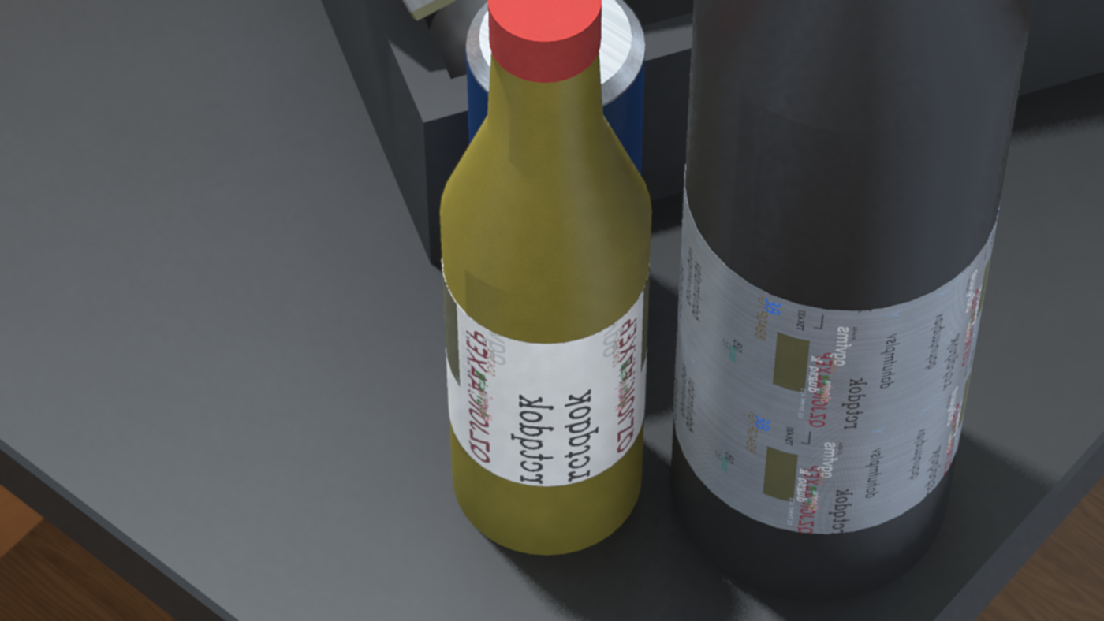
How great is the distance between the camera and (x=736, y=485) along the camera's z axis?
3.399 feet

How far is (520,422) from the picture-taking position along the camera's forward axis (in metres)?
1.024

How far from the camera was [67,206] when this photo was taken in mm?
1163

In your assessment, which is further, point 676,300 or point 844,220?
point 676,300

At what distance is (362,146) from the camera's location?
3.862 ft

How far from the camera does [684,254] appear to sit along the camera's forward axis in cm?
99.0

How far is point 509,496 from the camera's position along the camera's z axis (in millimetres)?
1060

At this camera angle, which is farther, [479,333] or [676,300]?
[676,300]

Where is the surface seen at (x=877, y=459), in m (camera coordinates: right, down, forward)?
(0.094, 0.043, 1.012)

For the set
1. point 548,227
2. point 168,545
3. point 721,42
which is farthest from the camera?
point 168,545

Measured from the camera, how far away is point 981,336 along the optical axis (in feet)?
3.713

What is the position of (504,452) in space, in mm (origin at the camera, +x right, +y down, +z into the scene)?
(-14, 43, 1041)

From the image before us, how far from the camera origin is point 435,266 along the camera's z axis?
1.148 m

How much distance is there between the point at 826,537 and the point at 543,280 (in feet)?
0.447

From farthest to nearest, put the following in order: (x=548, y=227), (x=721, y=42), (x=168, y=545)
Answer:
(x=168, y=545) > (x=548, y=227) > (x=721, y=42)

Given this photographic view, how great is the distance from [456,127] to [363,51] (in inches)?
2.99

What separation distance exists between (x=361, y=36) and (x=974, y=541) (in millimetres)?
262

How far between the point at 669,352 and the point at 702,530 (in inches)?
3.05

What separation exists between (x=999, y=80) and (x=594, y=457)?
8.26 inches

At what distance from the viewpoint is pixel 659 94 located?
1118 mm

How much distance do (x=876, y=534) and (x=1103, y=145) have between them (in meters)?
0.199

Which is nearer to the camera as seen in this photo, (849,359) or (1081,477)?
(849,359)

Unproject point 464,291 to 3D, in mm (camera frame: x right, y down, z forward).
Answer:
(-25, -5, 987)
